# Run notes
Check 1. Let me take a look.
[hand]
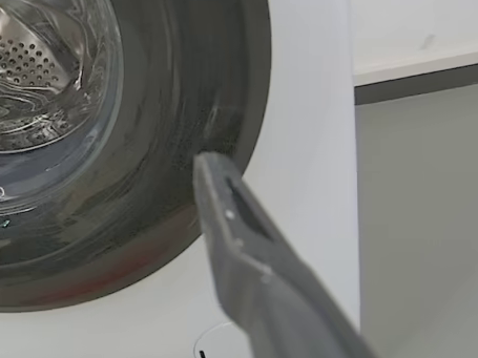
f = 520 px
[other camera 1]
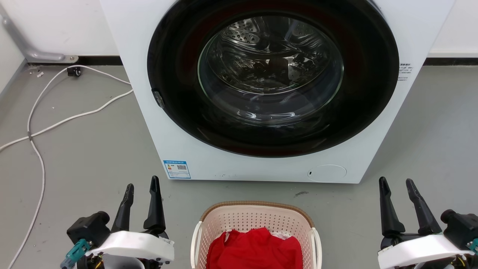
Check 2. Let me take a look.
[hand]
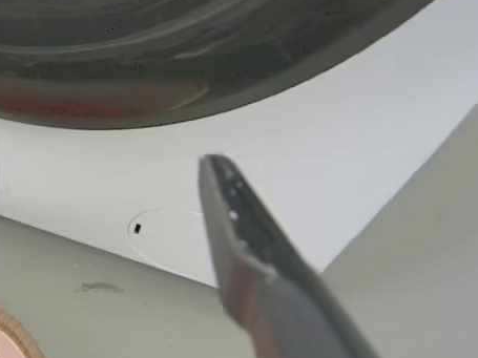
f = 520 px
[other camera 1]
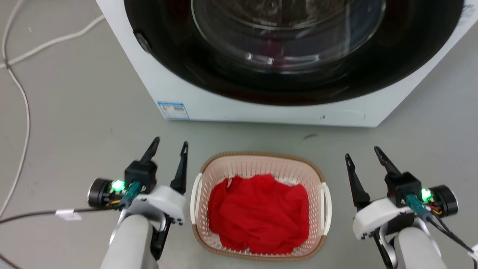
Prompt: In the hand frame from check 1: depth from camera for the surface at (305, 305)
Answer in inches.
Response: 3.2 inches.

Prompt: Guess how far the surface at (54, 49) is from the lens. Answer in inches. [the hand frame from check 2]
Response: 11.9 inches.

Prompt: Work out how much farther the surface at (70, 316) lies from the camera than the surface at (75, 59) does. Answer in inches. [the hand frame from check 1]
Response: 5.7 inches.

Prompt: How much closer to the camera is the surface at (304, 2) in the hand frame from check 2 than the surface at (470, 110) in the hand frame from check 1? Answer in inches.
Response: 32.2 inches.

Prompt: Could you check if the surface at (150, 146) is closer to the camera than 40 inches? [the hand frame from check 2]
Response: Yes.

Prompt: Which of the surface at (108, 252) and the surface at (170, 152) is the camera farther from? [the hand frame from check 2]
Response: The surface at (108, 252).

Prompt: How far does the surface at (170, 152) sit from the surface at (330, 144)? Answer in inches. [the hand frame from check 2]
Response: 4.5 inches.

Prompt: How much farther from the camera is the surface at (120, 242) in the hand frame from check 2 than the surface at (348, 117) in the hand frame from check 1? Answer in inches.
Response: 3.4 inches.

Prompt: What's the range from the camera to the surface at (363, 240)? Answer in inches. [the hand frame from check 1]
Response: 33.4 inches.

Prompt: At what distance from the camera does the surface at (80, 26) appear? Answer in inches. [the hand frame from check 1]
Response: 15.5 inches.

